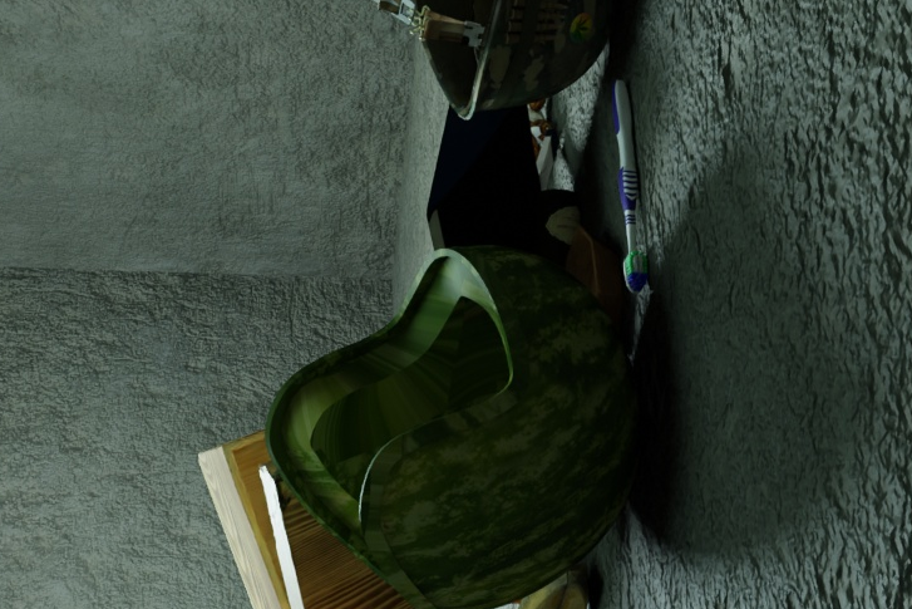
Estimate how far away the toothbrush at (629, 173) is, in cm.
87.9
